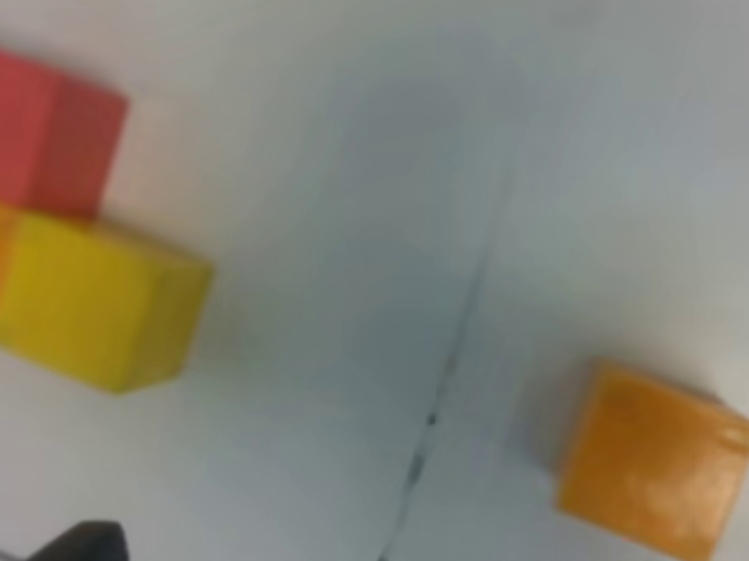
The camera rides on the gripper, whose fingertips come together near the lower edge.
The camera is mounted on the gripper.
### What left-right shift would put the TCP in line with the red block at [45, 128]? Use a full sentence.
Centering the tool tip on the red block at [45, 128] calls for a sideways translation of 11.3 cm to the left.

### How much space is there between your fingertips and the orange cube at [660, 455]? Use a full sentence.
The orange cube at [660, 455] is located 12.5 cm from the end effector's fingertips.

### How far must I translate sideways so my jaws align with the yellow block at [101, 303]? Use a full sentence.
Measured left/right from the fingertips, the yellow block at [101, 303] sits 9.6 cm to the left.

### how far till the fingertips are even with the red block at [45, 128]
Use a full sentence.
The remaining forward travel before the fingers are even with the red block at [45, 128] is 15.0 cm.

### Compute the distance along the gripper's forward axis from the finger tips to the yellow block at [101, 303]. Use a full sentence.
Looking down the gripper's axis, the fingertips are behind the yellow block at [101, 303] by 12.5 cm.

